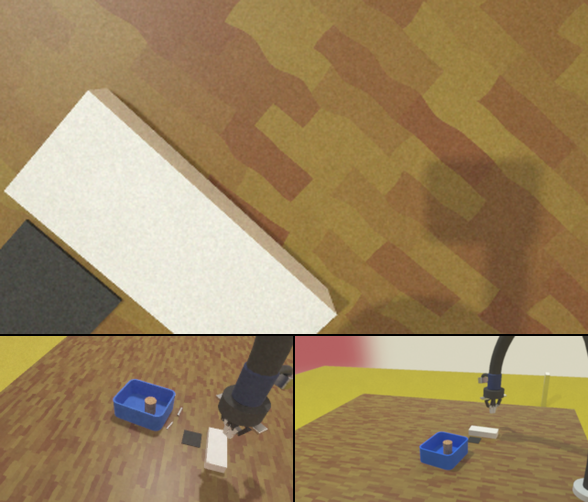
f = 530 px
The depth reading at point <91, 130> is 16.5 centimetres.
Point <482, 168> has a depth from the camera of 20.2 centimetres.
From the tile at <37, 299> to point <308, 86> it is 13.0 centimetres.
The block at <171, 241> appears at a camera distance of 17.3 centimetres.
